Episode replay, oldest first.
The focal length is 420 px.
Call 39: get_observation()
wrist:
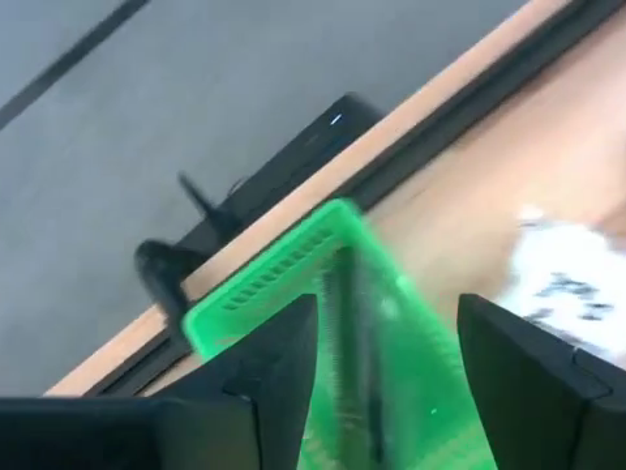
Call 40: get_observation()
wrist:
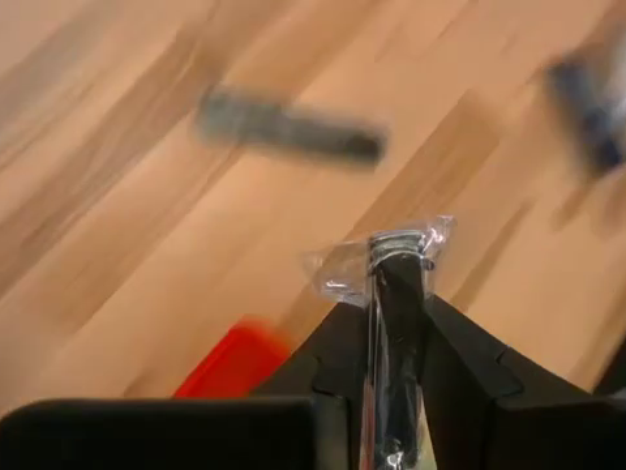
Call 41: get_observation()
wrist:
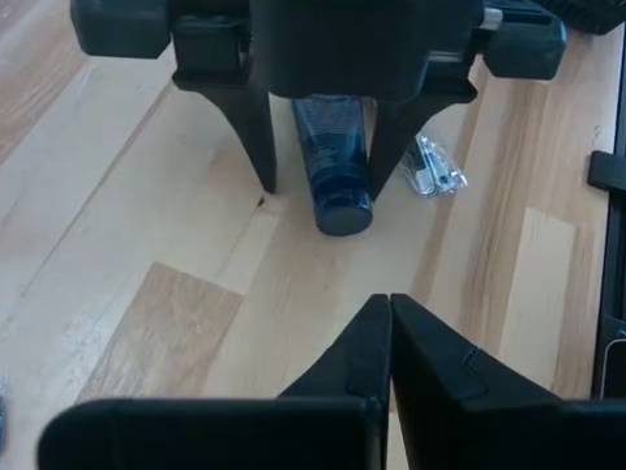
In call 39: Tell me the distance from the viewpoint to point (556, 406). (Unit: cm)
5.9
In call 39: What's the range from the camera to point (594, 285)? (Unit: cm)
20.1
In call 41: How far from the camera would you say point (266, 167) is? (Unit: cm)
21.3
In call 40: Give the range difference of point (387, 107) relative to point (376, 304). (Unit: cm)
21.5
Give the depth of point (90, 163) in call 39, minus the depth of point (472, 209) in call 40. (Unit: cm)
113.3
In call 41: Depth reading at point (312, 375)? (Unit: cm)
6.4
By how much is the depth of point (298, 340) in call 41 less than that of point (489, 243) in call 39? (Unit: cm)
4.8
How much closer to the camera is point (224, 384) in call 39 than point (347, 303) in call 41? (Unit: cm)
14.9
